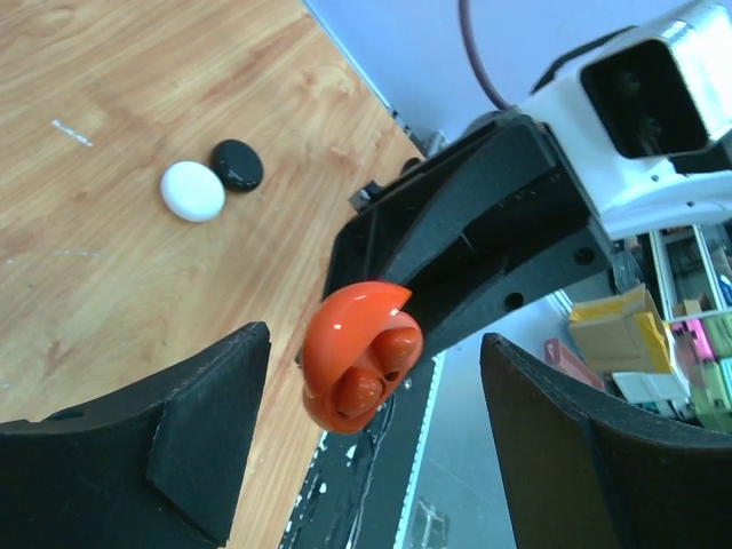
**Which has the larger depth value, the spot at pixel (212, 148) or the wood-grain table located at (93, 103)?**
The spot at pixel (212, 148).

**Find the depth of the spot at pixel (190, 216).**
34.7 cm.

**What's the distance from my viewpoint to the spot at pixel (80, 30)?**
34.0 cm.

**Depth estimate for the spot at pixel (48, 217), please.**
28.5 cm.

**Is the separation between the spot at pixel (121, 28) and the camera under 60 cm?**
Yep.

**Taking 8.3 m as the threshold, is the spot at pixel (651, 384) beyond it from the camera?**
Nope.

